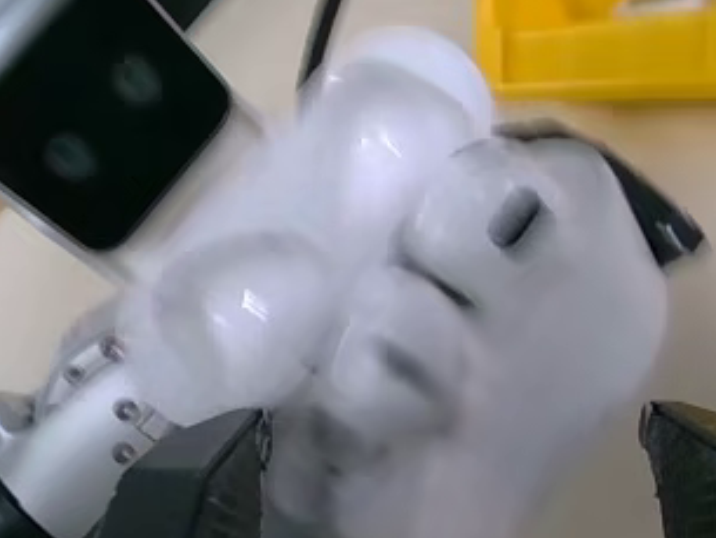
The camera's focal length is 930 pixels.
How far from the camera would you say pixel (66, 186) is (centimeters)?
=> ~16.6 centimeters
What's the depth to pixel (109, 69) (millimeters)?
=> ~166 millimeters
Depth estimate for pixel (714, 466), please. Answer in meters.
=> ~0.082 meters
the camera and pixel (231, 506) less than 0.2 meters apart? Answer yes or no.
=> yes
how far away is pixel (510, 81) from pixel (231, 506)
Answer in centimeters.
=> ~31.7 centimeters
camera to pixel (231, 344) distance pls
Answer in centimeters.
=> ~13.1 centimeters
